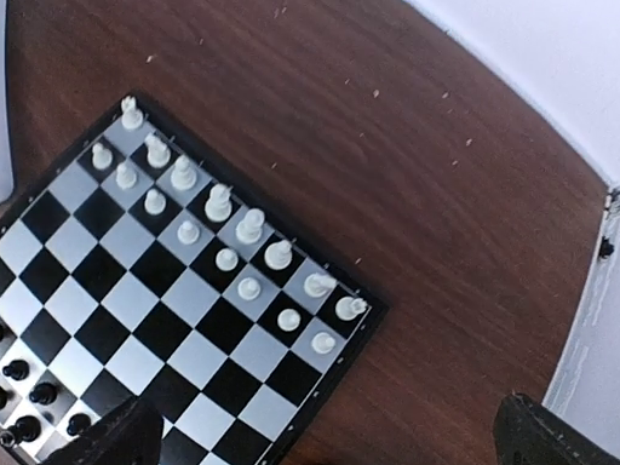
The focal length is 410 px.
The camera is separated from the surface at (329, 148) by 36.1 cm.
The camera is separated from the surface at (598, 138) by 45.4 cm.
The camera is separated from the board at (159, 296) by 27.7 cm.
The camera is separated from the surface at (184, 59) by 34.8 cm.
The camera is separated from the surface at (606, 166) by 47.1 cm.
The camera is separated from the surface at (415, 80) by 41.1 cm.
